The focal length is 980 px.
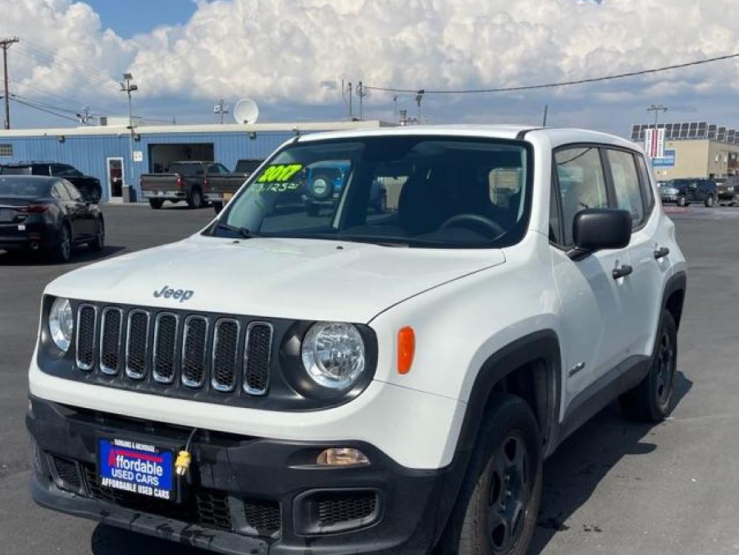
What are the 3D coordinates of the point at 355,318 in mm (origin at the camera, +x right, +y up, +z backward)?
(-47, -136, -3269)

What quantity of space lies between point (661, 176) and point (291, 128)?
36366mm

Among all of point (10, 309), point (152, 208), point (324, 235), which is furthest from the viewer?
point (152, 208)

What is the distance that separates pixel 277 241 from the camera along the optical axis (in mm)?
4611

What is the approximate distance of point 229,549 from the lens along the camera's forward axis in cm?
339

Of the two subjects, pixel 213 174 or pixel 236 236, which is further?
pixel 213 174

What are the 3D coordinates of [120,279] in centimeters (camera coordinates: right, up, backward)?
(-99, -1, -389)

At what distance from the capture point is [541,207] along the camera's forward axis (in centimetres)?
452

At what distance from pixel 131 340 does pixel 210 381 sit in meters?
0.41

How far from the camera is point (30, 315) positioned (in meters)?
11.1

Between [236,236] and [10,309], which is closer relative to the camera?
[236,236]

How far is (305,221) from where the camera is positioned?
194 inches

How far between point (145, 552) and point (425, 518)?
5.10 feet

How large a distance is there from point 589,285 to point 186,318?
7.09 ft

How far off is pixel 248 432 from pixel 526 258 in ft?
5.17

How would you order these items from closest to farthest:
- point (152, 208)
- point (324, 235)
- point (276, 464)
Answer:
point (276, 464) < point (324, 235) < point (152, 208)

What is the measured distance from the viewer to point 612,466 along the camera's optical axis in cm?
562

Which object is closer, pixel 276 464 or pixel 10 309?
pixel 276 464

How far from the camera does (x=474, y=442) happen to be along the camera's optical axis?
11.8 feet

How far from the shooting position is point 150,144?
57.7 meters

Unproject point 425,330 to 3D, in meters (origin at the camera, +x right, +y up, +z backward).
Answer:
(0.20, -0.19, -3.42)

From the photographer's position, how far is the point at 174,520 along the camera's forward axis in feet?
11.7

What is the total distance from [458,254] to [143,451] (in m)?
1.56
